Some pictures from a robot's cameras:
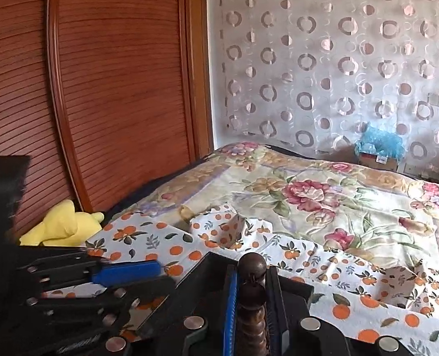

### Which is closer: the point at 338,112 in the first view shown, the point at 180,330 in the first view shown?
the point at 180,330 in the first view shown

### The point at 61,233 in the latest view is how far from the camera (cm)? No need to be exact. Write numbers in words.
fifty-nine centimetres

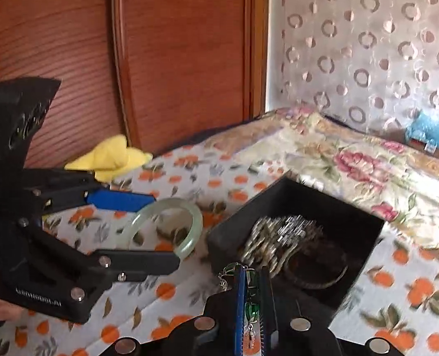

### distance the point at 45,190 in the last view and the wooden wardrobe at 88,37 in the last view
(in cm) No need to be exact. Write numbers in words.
eighty centimetres

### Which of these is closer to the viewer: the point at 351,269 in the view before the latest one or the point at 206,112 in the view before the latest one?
the point at 351,269 in the view before the latest one

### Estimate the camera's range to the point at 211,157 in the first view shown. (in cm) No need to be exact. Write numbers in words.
one hundred forty centimetres

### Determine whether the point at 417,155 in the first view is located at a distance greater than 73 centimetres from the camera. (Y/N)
Y

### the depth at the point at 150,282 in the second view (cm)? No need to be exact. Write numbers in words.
twenty-four centimetres

